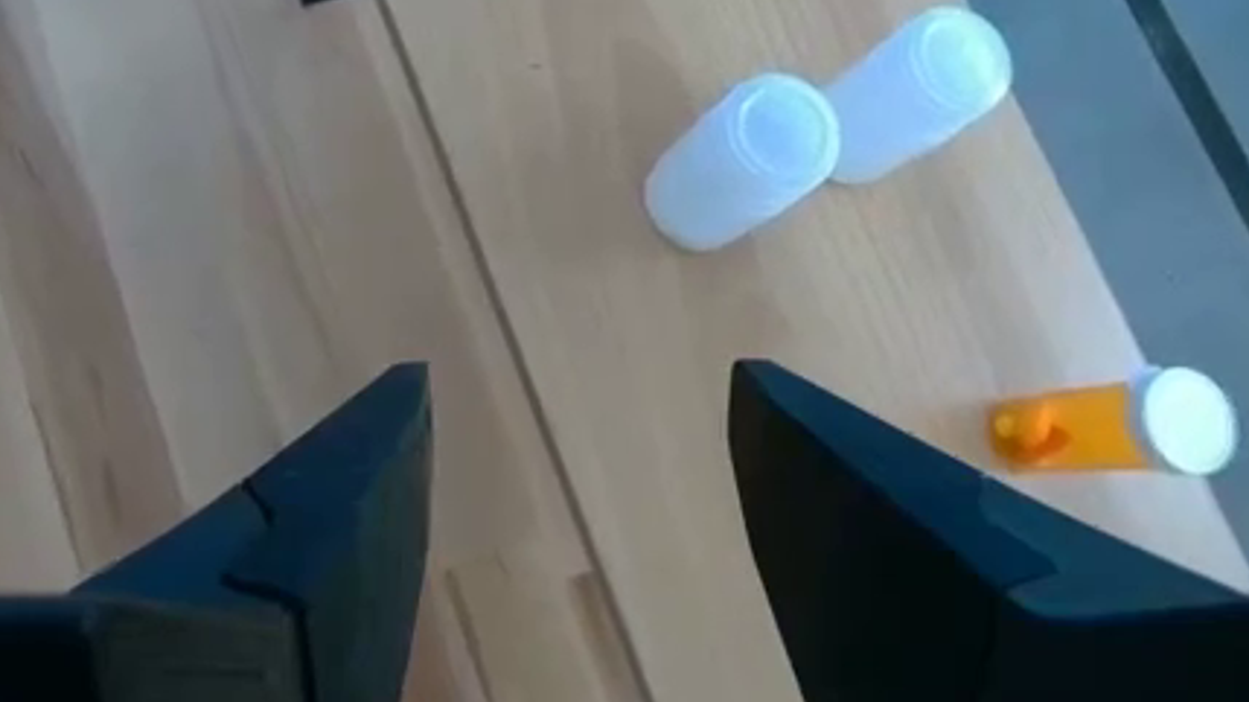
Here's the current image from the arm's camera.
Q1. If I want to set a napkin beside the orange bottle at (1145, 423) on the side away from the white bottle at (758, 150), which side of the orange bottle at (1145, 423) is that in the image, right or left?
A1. Right.

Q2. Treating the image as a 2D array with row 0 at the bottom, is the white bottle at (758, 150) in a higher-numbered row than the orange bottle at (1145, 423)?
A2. Yes.

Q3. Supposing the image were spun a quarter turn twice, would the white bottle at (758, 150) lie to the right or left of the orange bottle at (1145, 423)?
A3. Right.

